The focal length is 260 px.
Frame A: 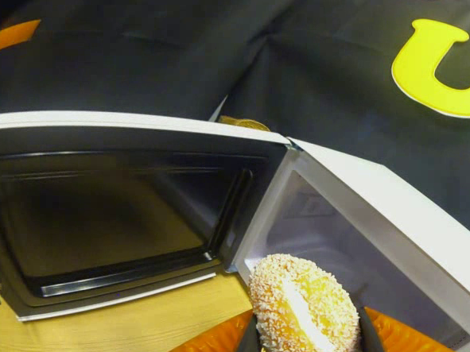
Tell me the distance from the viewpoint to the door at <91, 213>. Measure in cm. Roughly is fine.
Estimated at 19 centimetres.
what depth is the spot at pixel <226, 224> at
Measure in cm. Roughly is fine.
Approximately 32 centimetres.
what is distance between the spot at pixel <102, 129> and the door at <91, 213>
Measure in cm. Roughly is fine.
Best guess: 8 centimetres.
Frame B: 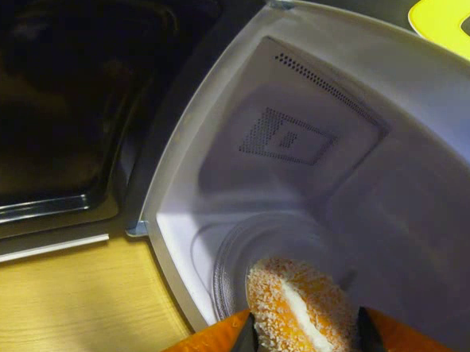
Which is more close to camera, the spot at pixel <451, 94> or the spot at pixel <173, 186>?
Going with the spot at pixel <451, 94>.
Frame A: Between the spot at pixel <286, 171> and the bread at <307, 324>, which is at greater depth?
The spot at pixel <286, 171>, it's more distant.
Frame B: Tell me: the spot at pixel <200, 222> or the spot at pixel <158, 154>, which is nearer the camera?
Pretty sure it's the spot at pixel <158, 154>.
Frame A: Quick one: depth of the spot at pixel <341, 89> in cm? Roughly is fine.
Roughly 64 centimetres.
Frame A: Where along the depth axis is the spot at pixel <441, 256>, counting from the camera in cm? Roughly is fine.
Roughly 13 centimetres.
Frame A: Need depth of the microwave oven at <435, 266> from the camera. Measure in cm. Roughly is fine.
12 centimetres or so.
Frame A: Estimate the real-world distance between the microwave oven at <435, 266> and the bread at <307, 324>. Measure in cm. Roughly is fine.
My estimate is 10 centimetres.
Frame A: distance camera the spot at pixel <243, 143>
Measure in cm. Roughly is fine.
Maybe 24 centimetres.
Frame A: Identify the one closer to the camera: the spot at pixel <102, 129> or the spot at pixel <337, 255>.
The spot at pixel <102, 129> is nearer the lens.
